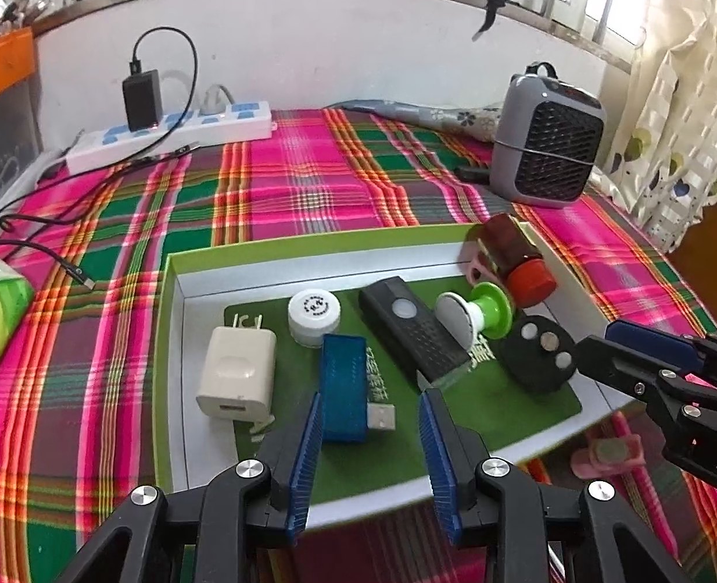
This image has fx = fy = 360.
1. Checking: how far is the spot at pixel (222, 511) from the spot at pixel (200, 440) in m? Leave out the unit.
0.094
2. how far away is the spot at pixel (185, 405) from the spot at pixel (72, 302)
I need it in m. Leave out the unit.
0.124
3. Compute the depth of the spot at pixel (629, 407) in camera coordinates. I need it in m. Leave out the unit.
0.175
